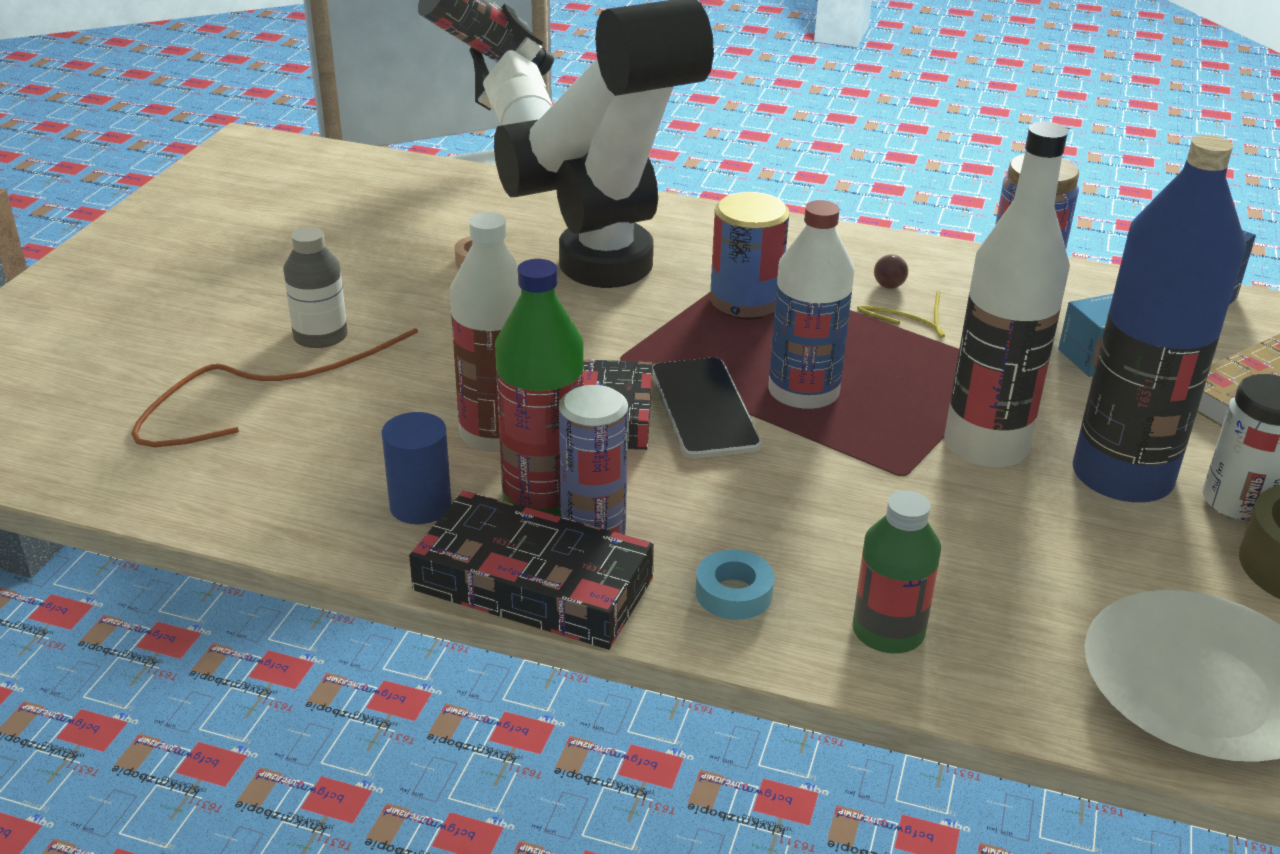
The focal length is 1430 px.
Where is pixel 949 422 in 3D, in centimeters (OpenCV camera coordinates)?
(27.5, -0.4, 126.7)

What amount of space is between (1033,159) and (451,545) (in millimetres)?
543

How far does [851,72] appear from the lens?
4.169 meters

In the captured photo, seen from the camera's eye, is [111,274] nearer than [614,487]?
No

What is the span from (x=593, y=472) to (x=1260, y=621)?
0.515 m

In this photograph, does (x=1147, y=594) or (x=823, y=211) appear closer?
(x=1147, y=594)

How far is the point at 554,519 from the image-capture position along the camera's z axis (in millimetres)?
1126

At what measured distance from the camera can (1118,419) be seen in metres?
1.183

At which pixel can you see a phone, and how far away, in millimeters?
(705,408), 1305 millimeters

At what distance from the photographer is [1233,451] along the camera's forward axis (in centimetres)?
116.9

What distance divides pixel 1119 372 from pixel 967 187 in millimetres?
2494

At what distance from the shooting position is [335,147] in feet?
5.815

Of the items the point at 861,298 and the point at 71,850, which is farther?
the point at 71,850

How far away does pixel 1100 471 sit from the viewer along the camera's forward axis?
1218 millimetres

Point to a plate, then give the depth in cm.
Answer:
(1191, 671), 104.9 cm

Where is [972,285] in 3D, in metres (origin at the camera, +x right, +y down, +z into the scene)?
(0.278, -0.118, 1.190)

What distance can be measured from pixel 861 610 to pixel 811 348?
0.999 feet

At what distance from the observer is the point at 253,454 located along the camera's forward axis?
125.2cm

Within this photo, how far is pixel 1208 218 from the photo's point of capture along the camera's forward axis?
107.9 cm
